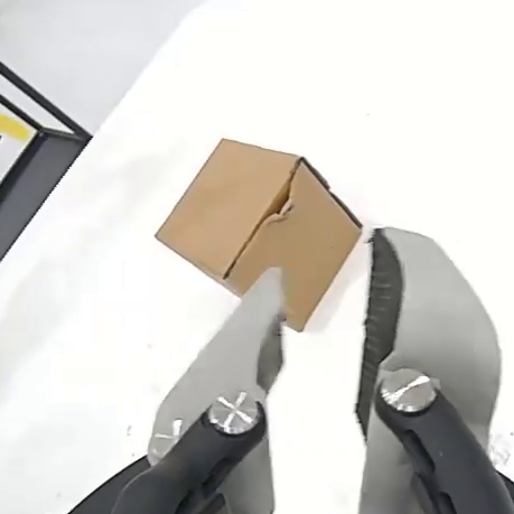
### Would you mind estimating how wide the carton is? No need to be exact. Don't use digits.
One hundred eleven millimetres.

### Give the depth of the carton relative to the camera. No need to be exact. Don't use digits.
Three hundred six millimetres.

